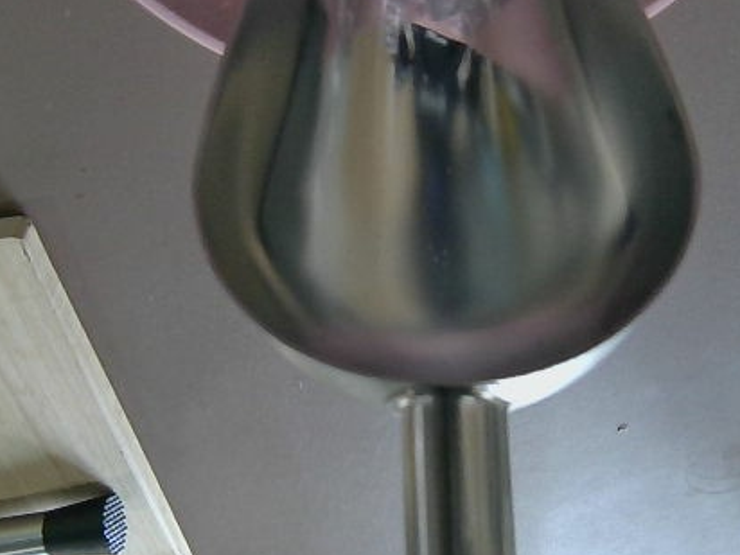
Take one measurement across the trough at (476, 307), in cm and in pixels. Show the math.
Actual size ≈ 6.0 cm
Endpoints: (241, 307), (645, 307)
Apparent size = 645 - 241 = 404 px
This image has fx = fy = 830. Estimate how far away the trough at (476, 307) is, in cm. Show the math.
Depth = focal length * actual size / apparent size = 830 * 6.0 / 404 = 12.3 cm
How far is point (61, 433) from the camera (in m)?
0.42
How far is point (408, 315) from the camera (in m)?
0.12
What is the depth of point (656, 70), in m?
0.14
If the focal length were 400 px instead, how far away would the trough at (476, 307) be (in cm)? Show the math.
Depth = focal length * actual size / apparent size = 400 * 6.0 / 404 = 5.9 cm
